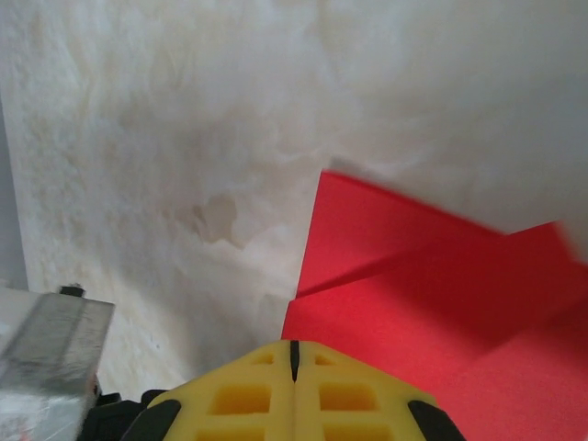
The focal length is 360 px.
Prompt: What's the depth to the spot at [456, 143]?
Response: 4.0 inches

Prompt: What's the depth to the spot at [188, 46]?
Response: 7.2 inches

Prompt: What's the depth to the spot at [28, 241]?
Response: 20.1 inches

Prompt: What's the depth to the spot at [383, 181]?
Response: 4.7 inches

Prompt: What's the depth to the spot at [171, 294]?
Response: 9.2 inches

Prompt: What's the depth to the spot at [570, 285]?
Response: 3.3 inches

